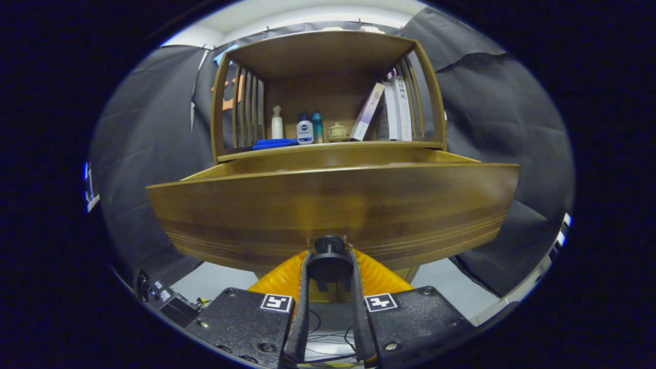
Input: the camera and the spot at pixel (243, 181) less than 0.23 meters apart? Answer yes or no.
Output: yes
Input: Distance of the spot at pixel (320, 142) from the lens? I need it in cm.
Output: 62.7 centimeters
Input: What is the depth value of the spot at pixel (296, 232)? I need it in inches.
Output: 5.5 inches
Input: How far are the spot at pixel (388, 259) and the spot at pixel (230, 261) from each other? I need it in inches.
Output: 7.3 inches
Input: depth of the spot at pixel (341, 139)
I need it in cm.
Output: 56.7 centimeters
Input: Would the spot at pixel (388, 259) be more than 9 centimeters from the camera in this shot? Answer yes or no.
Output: yes
